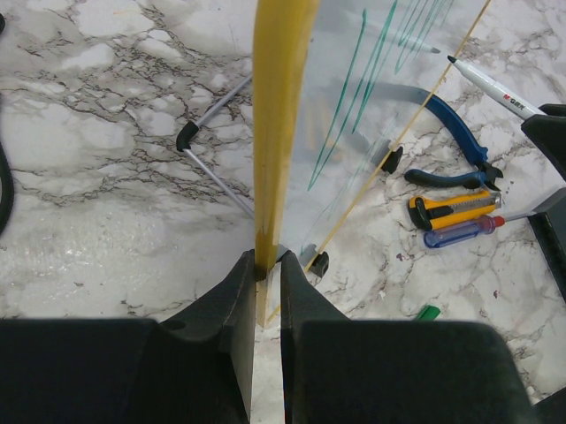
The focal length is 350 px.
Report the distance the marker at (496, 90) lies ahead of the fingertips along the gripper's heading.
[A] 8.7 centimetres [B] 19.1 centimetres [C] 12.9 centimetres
[C] 12.9 centimetres

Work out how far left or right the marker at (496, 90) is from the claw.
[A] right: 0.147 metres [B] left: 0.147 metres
[A] right: 0.147 metres

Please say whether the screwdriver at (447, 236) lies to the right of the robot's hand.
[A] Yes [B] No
[A] Yes

